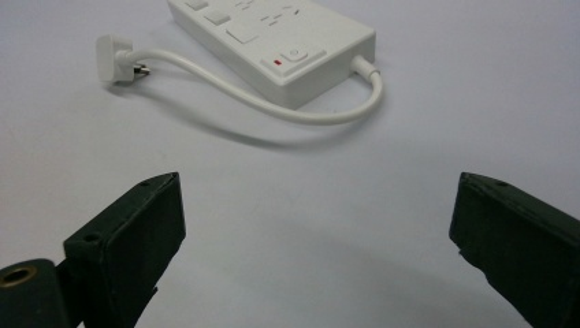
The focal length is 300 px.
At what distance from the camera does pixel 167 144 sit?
0.20 m

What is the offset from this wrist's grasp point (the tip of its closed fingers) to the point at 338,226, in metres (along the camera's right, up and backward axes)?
(0.016, -0.022, -0.036)

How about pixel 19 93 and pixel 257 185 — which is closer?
pixel 257 185

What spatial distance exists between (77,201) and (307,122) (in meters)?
0.15

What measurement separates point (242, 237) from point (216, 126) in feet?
0.29

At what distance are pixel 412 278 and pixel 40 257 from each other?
19.1 cm

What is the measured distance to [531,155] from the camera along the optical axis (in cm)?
15.7

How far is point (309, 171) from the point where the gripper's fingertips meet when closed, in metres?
0.06

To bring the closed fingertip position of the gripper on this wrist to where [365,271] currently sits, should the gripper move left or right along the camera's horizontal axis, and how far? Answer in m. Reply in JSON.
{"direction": "right", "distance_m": 0.025}

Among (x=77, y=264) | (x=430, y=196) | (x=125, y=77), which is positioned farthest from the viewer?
(x=125, y=77)

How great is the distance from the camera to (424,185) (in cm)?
15.5

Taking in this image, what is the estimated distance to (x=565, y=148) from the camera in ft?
0.51

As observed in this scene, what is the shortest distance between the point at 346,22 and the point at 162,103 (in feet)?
0.51

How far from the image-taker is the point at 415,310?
0.12 m

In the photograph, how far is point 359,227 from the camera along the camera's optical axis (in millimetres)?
146

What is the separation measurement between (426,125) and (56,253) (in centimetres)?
22.4

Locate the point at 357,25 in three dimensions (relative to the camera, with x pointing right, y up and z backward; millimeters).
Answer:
(51, 102, -217)

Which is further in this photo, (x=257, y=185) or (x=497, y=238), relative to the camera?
(x=257, y=185)

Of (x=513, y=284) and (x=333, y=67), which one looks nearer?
(x=513, y=284)

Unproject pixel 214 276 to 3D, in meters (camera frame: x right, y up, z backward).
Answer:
(-0.035, -0.053, -0.141)

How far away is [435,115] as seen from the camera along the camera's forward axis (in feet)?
0.60

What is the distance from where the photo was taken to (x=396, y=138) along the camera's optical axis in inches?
6.99

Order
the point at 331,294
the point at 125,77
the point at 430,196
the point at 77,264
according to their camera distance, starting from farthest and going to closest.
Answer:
the point at 125,77
the point at 430,196
the point at 331,294
the point at 77,264

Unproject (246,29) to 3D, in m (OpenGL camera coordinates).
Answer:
(-0.033, 0.108, -0.236)

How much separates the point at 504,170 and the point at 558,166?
0.03m

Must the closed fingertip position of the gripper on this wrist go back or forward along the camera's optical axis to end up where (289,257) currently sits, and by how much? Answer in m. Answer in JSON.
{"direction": "forward", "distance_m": 0.029}

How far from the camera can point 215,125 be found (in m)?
0.21
